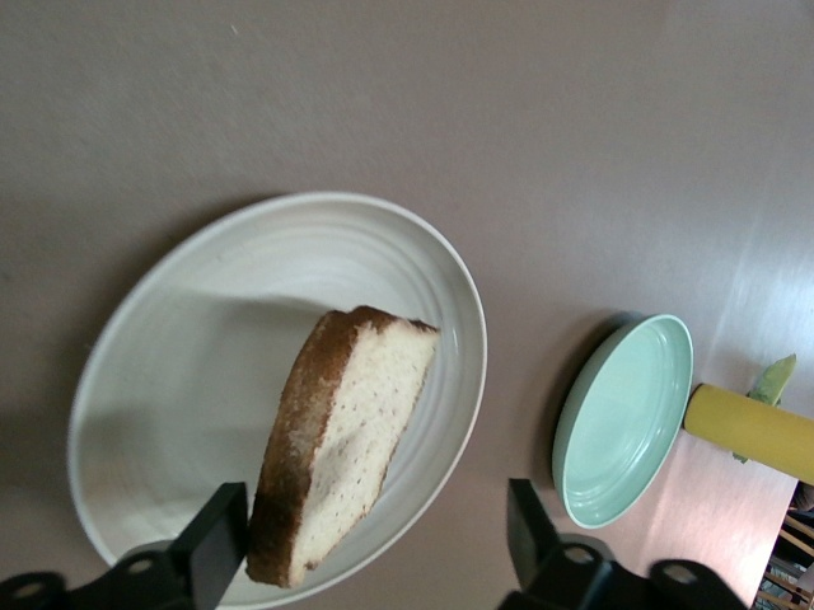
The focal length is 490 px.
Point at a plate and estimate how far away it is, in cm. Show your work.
Position in the image: (626, 403)
Edges: (572, 519), (669, 315)
Apparent span = √((669 - 572)² + (519 - 315)²) = 226 px
Actual span ≈ 19.1 cm
Distance = focal length × actual span / apparent span = 490 × 19.1 / 226 = 41.4 cm
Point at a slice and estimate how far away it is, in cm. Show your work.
Position in the image: (354, 384)
Edges: (274, 584), (383, 311)
Apparent span = √((383 - 274)² + (584 - 311)²) = 294 px
Actual span ≈ 9.0 cm
Distance = focal length × actual span / apparent span = 490 × 9.0 / 294 = 15.0 cm
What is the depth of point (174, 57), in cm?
17.6
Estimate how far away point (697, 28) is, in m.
0.374
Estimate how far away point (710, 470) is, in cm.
68.0
